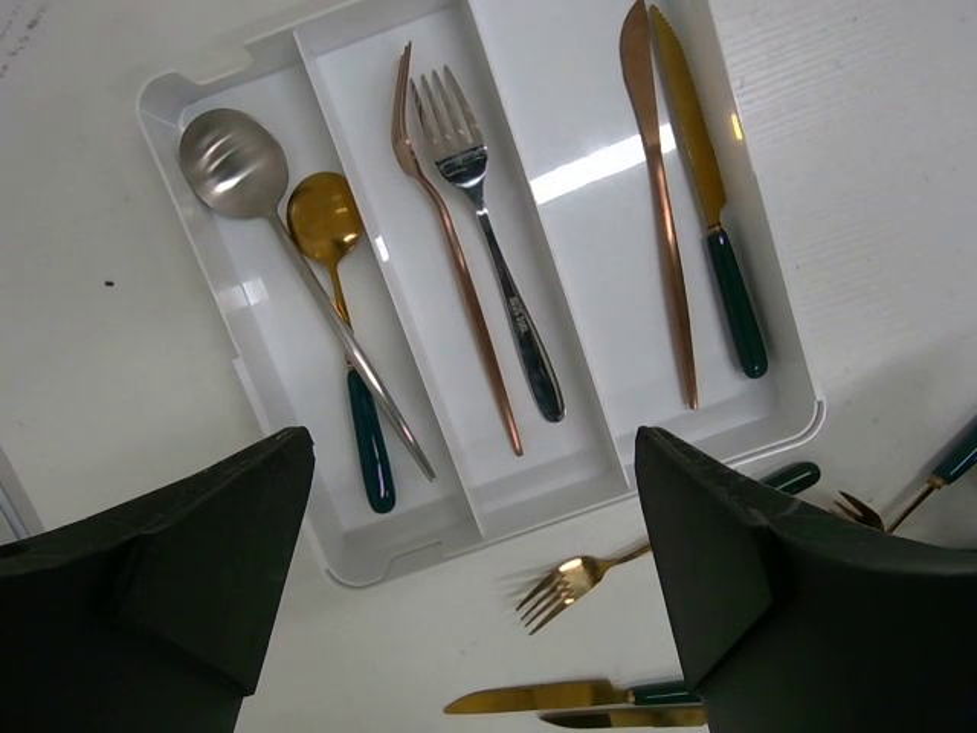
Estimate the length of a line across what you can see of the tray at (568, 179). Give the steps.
Real size ≈ 26.4 cm
Opposite edges: (230, 336), (750, 167)
Size in pixels = sqrt((750 - 230)^2 + (336 - 167)^2) = 547 px
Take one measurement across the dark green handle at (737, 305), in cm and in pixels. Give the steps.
Real size ≈ 8.1 cm
Opposite edges: (714, 230), (759, 376)
Size in pixels = sqrt((759 - 714)^2 + (376 - 230)^2) = 153 px
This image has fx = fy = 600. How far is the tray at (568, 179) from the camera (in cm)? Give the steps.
Distance = focal length * real size / size in pixels = 600 * 26.4 / 547 = 29.0 cm
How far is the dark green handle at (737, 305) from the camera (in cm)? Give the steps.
Distance = focal length * real size / size in pixels = 600 * 8.1 / 153 = 31.8 cm
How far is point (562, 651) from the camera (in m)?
0.363
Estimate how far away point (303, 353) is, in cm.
32.2
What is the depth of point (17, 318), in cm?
31.9
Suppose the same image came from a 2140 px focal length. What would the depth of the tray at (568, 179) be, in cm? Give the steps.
Distance = focal length * real size / size in pixels = 2140 * 26.4 / 547 = 103.3 cm
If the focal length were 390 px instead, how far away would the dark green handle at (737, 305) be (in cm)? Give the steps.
Distance = focal length * real size / size in pixels = 390 * 8.1 / 153 = 20.6 cm
